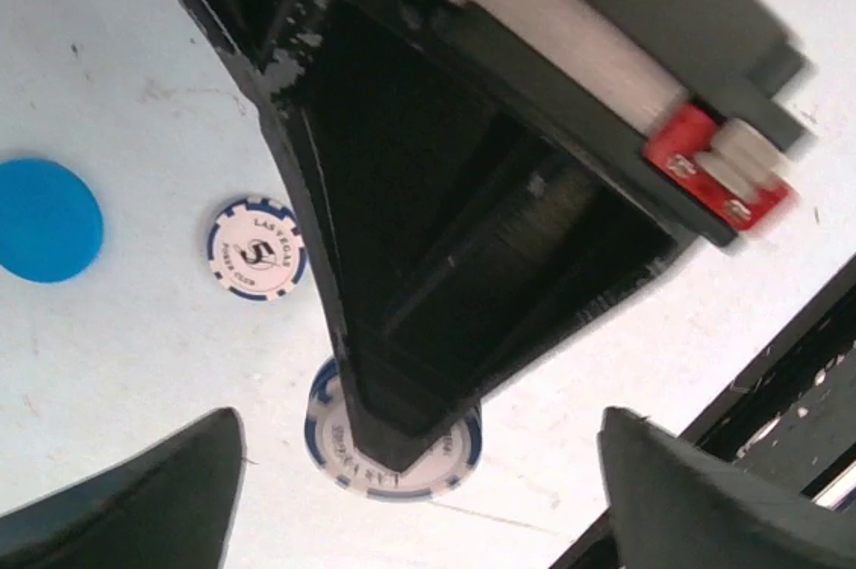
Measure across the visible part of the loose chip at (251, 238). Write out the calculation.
True size ≈ 4.2 cm
Edge pixels: (240, 198), (268, 300)
Size in pixels = sqrt((268 - 240)^2 + (300 - 198)^2) = 106 px
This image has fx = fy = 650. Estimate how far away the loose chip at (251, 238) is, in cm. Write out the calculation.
Distance = focal length * true size / size in pixels = 650 * 4.2 / 106 = 25.8 cm
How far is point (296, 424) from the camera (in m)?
0.297
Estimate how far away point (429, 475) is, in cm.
14.4
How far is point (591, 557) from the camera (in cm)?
32.5
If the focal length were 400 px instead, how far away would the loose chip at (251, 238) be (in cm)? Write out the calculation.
Distance = focal length * true size / size in pixels = 400 * 4.2 / 106 = 15.8 cm
